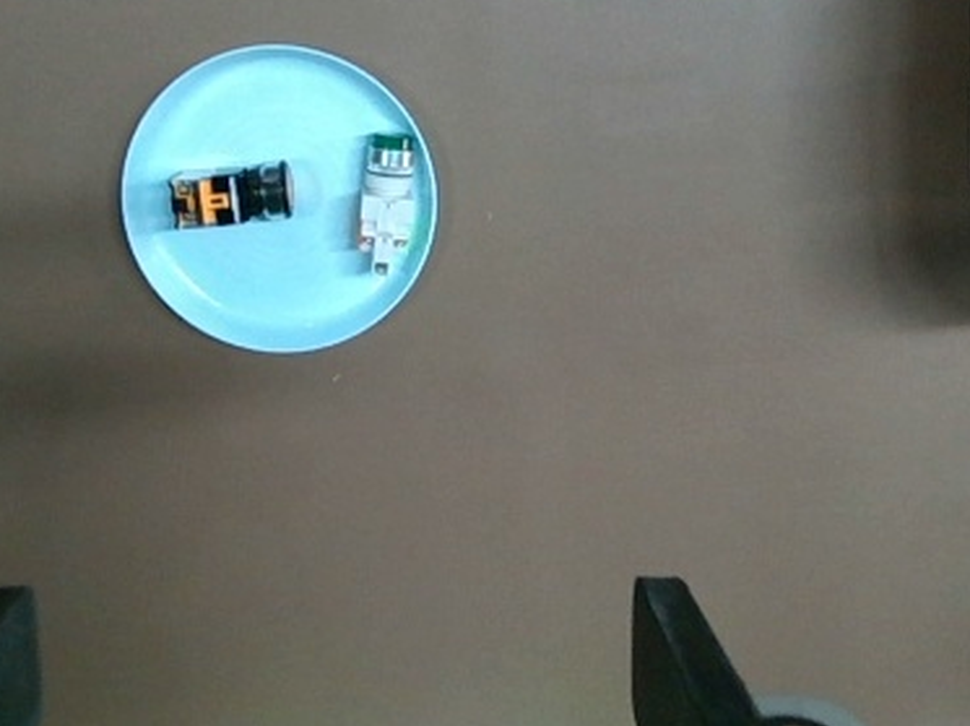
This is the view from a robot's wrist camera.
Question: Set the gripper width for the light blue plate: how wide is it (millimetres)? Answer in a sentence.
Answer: The physical width of the light blue plate comes out to 184 mm.

